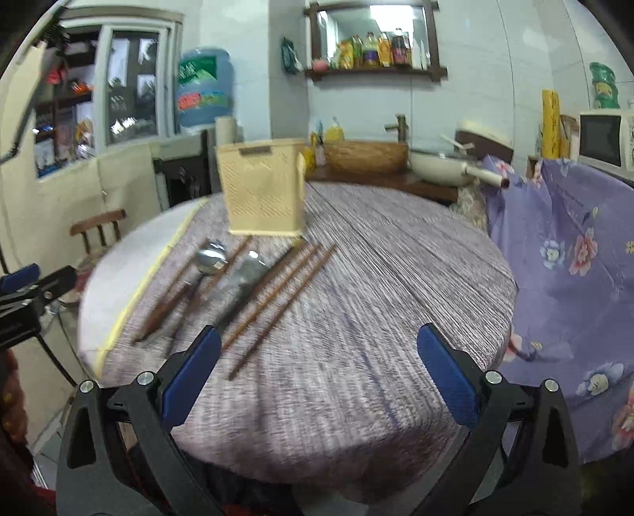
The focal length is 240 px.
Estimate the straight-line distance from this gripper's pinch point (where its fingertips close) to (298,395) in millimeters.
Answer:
62

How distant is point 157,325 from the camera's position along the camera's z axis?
20.0 centimetres

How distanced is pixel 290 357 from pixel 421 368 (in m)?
0.102

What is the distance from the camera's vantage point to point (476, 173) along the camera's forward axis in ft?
2.092

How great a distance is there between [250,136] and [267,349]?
1.093m

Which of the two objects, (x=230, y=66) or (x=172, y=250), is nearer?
(x=172, y=250)

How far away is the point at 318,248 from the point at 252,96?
97.7cm

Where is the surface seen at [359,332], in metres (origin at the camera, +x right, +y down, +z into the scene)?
(0.036, 0.065, 0.200)

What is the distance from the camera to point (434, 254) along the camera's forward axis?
0.325m

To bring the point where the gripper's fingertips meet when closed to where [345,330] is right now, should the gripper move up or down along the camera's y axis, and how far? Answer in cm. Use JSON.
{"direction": "down", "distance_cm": 2.7}

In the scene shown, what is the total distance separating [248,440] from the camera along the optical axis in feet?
0.372

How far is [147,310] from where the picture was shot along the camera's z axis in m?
0.219

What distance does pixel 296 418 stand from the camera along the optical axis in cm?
13.0

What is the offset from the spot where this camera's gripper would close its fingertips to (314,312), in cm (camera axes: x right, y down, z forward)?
(-0.4, 1.6, 9.7)

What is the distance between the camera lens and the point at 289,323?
0.697ft

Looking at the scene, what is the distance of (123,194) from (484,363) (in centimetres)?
124.1

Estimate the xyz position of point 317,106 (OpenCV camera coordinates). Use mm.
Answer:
(0, -854, 1211)

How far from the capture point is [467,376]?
0.066 m

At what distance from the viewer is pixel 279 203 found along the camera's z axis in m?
0.375

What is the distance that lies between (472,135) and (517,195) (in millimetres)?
357

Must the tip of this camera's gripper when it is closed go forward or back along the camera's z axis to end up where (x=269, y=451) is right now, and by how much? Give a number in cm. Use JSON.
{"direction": "back", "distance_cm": 2.0}

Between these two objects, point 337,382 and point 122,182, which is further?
point 122,182

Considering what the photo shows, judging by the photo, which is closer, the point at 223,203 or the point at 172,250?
the point at 172,250

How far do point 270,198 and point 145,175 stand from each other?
0.943 metres

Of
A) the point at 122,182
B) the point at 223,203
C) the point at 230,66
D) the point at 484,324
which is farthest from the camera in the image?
the point at 230,66

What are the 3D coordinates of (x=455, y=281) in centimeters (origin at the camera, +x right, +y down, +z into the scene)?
(16.8, 3.0, 26.2)

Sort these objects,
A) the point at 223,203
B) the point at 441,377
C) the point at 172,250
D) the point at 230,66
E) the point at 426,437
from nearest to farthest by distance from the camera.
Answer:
the point at 441,377 → the point at 426,437 → the point at 172,250 → the point at 223,203 → the point at 230,66
